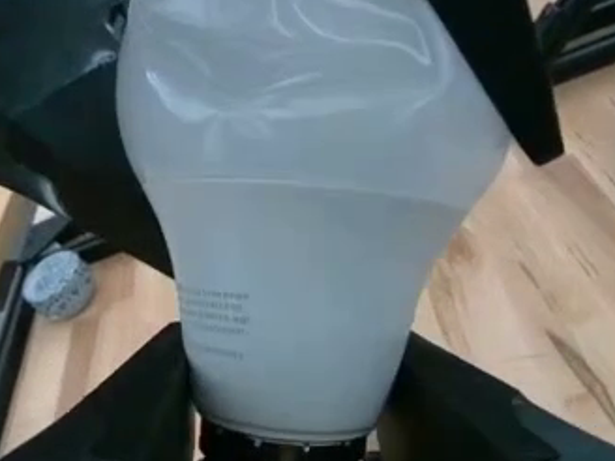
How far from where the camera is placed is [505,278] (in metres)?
0.406

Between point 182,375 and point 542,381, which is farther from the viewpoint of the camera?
point 542,381

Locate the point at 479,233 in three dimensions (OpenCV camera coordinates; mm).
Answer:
(118, 2, 439)

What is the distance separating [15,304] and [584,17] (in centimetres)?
54.1

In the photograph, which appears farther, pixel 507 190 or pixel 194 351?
pixel 507 190

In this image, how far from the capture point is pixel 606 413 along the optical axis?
1.079ft

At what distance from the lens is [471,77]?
0.077 metres

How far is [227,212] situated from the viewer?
0.076 meters

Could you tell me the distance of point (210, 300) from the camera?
8.2 centimetres

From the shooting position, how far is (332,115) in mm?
72

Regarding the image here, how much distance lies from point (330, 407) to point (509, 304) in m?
0.332

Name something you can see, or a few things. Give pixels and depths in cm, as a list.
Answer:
- whitish lightbulb (289, 184): 7.3 cm

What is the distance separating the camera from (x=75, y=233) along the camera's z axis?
595mm

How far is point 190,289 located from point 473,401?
0.039 m

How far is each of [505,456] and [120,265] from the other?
1.722 ft

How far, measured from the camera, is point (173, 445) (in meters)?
0.071

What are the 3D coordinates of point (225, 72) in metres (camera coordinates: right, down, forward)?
(-0.010, -0.019, 0.074)

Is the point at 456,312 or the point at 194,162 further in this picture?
the point at 456,312
